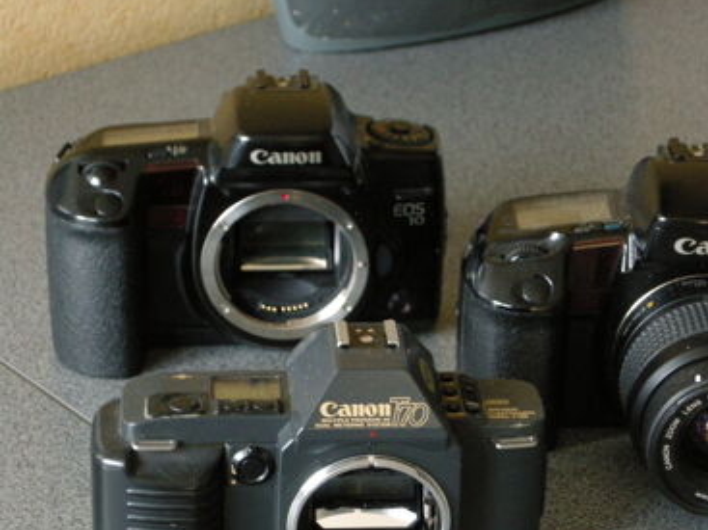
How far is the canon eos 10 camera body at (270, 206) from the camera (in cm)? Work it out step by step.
Opposite edges: (46, 224), (445, 224)
Actual size ≈ 15.9 cm
Size in the image = 445 - 46 = 399 px
Focal length ≈ 2700 px
Distance = focal length * actual size / size in the image = 2700 * 15.9 / 399 = 107.6 cm
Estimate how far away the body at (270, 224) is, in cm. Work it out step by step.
Opposite edges: (44, 224), (446, 224)
Actual size ≈ 16.0 cm
Size in the image = 446 - 44 = 402 px
Distance = focal length * actual size / size in the image = 2700 * 16.0 / 402 = 107.5 cm
